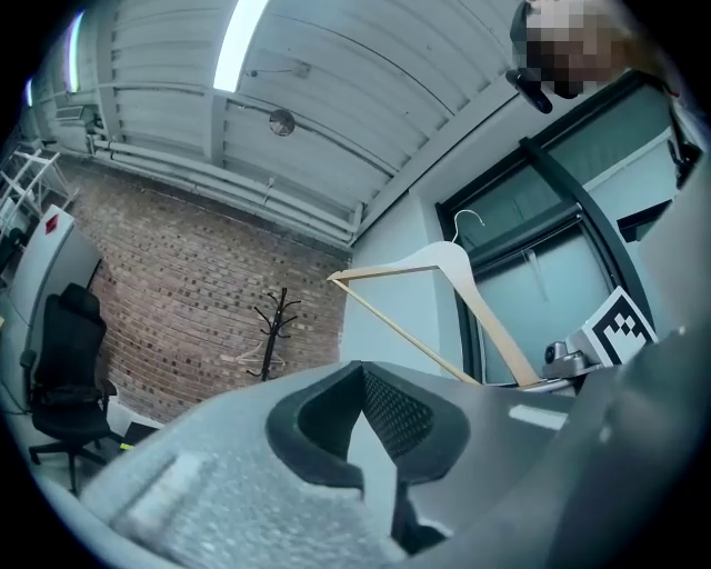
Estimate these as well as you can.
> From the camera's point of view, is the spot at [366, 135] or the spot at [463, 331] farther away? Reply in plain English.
The spot at [366, 135] is deeper.
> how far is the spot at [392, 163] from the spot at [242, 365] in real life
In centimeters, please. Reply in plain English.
Somewhere around 212.2 centimeters.
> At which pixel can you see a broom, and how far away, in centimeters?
I'd need a view that shows the broom, and this one doesn't.
